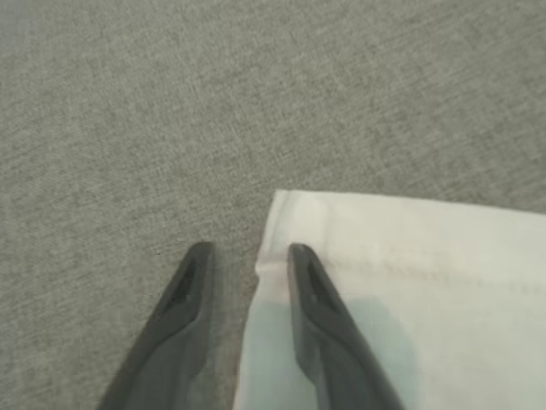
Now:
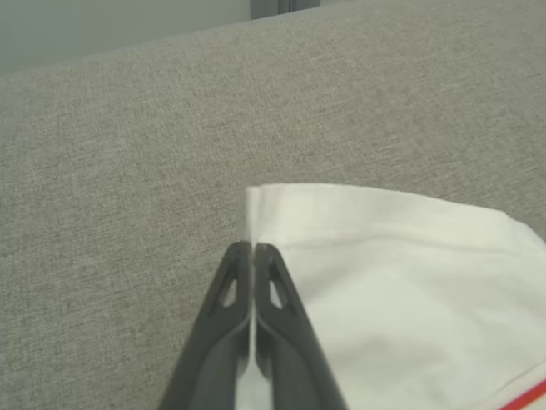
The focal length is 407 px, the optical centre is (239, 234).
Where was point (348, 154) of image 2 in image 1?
[477, 110]
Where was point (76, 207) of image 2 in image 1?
[12, 257]
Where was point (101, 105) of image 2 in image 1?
[43, 63]
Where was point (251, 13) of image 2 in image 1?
out of view
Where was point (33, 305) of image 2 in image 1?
out of view
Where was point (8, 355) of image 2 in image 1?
out of view
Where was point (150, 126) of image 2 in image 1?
[116, 93]
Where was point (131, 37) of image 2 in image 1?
out of view
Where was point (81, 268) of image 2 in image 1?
[27, 368]
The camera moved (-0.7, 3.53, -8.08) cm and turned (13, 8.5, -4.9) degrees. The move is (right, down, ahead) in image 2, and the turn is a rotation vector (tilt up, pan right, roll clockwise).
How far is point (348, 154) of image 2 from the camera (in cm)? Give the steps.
In image 1: (477, 110)
Lens distortion: small
Without the rotation = (477, 110) rotated by (-13, -8.5, 4.9) degrees = (400, 227)
Disparity in y = 227 - 154 = 73 px
Pixels from centre = 227 - 234 = -7 px
Depth = (focal length × move down - pixels from centre × move ahead) / disparity = (407 × 3.53 - (-7) × (-8.08)) / 73 = (1436.71 - 56.56) / 73 = 1380.15 / 73 = 18.9 cm
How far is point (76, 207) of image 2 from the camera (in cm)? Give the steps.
In image 1: (12, 257)
Lens distortion: small
Without the rotation = (12, 257) rotated by (-13, -8.5, 4.9) degrees = (-91, 335)
Disparity in x = -91 - 76 = -167 px
Pixels from centre = -91 - 239 = -330 px
Depth = (focal length × move right - pixels from centre × move ahead) / disparity = (407 × (-0.7) - (-330) × (-8.08)) / (-167) = (-284.9 - 2666.4) / (-167) = -2951.3 / (-167) = 17.7 cm
